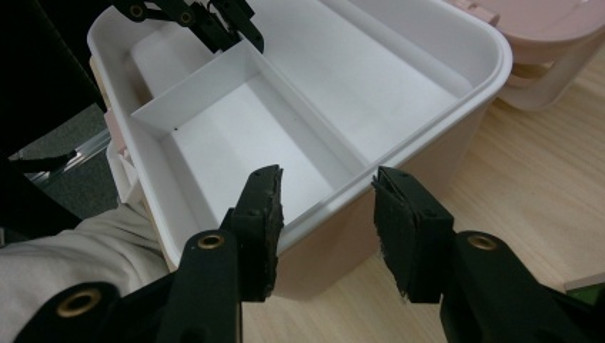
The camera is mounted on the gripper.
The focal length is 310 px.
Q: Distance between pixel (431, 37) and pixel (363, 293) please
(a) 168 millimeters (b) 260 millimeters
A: (a) 168 millimeters
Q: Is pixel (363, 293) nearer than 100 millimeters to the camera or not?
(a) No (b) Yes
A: (a) No
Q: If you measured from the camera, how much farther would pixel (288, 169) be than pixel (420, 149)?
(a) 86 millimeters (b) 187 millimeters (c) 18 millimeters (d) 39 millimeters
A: (a) 86 millimeters
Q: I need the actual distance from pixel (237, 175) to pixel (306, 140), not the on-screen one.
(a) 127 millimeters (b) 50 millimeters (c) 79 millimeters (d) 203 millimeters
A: (b) 50 millimeters
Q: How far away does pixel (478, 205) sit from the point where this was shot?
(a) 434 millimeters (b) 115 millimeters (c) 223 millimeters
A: (c) 223 millimeters
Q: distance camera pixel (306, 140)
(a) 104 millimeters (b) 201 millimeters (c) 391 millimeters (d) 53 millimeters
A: (b) 201 millimeters
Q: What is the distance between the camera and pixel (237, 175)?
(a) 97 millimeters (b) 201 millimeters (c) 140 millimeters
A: (b) 201 millimeters
